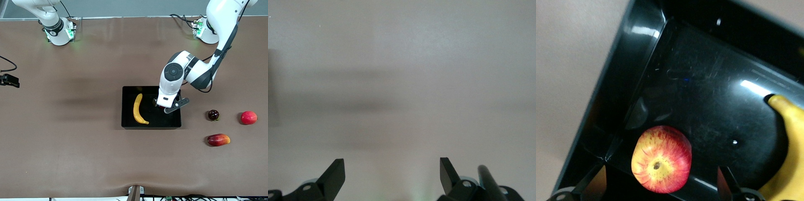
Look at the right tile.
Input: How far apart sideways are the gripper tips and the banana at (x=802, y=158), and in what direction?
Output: The left-right offset of the banana at (x=802, y=158) with respect to the end effector is 160 millimeters to the right.
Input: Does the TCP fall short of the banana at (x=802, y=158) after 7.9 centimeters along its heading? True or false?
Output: False.
